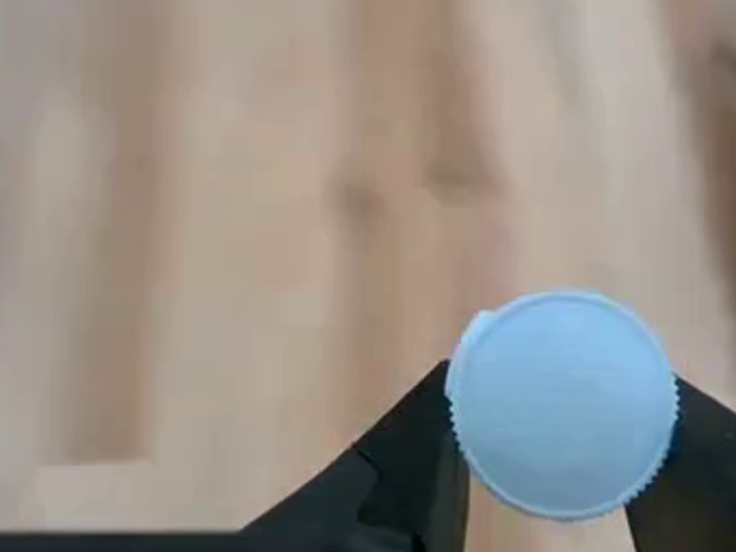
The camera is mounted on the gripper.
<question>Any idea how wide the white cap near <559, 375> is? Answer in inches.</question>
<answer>1.0 inches</answer>
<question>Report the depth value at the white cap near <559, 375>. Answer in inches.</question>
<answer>3.4 inches</answer>
